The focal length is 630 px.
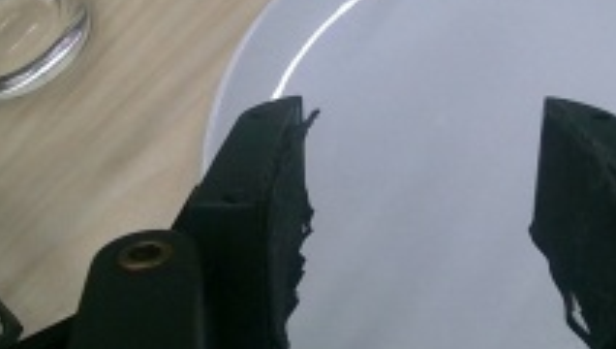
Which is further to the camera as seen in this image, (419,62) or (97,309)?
(419,62)

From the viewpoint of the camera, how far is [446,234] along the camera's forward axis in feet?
0.673

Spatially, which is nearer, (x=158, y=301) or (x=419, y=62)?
(x=158, y=301)

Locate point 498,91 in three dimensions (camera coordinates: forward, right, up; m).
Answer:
(0.221, 0.069, 0.030)

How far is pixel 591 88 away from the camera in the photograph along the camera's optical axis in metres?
0.218

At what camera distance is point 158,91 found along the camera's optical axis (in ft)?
0.789

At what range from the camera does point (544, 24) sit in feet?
0.744

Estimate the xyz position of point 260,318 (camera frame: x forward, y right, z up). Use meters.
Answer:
(0.081, -0.006, -0.018)

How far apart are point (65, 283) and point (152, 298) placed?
0.164 meters

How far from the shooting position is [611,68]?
0.220 meters

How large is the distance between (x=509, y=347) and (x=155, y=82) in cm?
15.5

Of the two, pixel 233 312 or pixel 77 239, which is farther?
pixel 77 239

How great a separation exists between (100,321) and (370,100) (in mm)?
168

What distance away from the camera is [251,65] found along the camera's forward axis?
215mm

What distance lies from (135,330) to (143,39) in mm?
204

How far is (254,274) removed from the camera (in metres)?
0.079

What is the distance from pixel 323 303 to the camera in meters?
0.195
